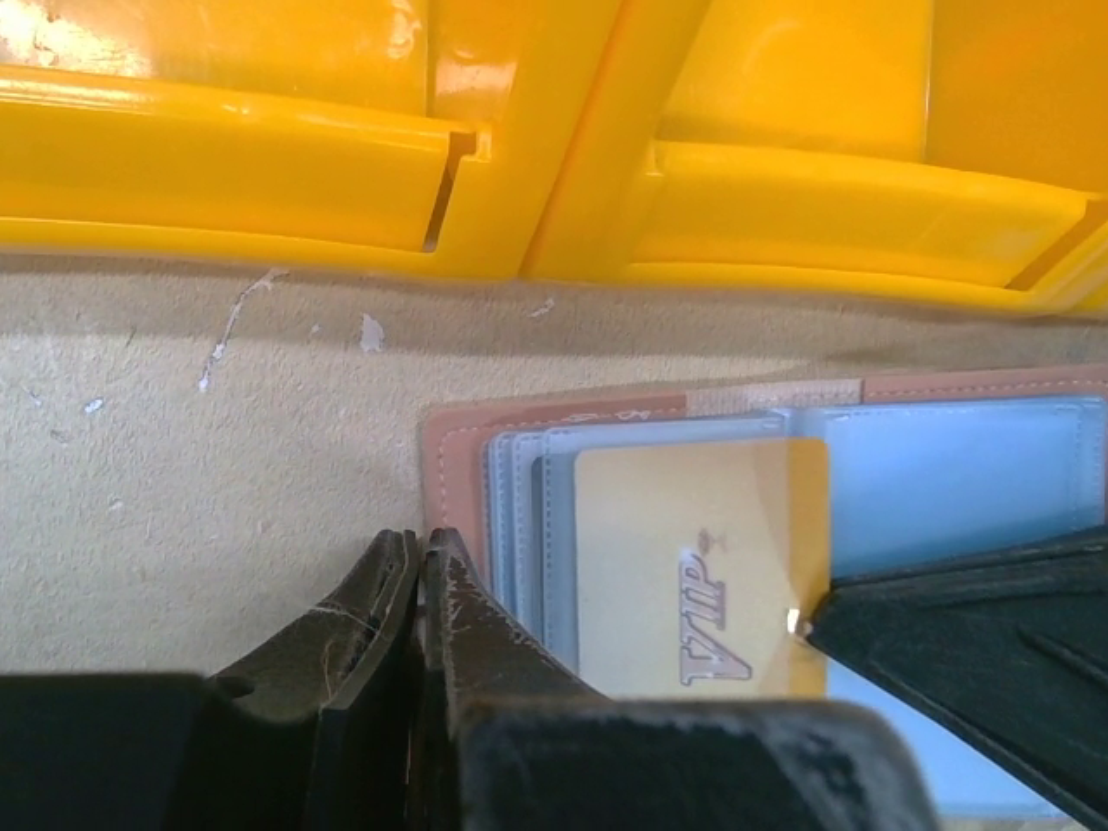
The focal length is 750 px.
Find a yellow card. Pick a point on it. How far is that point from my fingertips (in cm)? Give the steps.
Where the fingertips would meet: pixel (422, 548), depth: about 14.8 cm
Yellow card: pixel (702, 515), depth: about 15.2 cm
Forward = object depth - fingertip depth = 15.2 - 14.8 = 0.4 cm
Right of the fingertips: about 5.7 cm
Down from the fingertips: about -0.6 cm
Straight-line distance = sqrt(forward^2 + right^2 + down^2) = sqrt(0.4^2 + 5.7^2 + (-0.6)^2) = 5.7 cm
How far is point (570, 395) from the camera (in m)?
0.16
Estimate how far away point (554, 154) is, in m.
0.10
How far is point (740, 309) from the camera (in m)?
0.17
